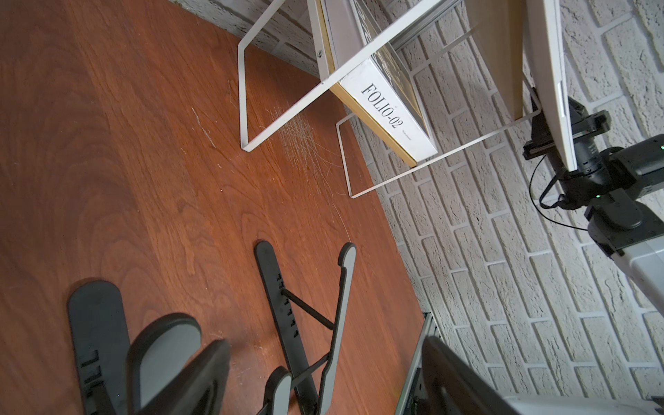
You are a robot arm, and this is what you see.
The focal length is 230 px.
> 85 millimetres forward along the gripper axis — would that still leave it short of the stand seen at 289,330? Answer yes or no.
yes
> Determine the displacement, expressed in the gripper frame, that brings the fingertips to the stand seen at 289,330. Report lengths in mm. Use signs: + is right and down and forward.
[-49, 176, 144]
